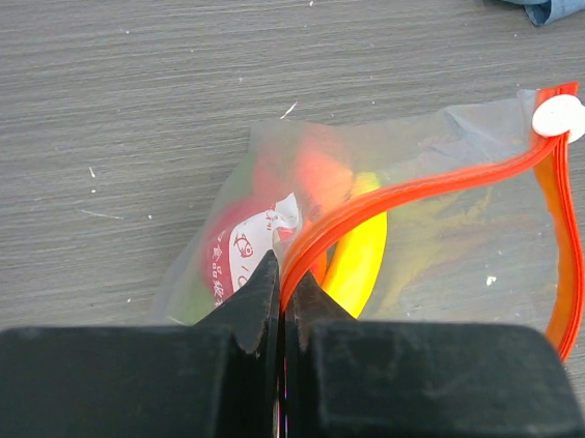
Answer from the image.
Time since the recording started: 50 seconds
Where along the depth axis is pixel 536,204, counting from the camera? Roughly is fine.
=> 0.38 m
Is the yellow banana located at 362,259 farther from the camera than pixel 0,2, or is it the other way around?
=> pixel 0,2
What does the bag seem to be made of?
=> Translucent plastic or silicone
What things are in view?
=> A clear bag with an orange zip edge and white slider holding a yellow item and red items, a bit of blue fabric, a grey wood-grain surface, and the dark gripper.
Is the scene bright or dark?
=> Bright
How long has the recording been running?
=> The recording has been running for 50 seconds.
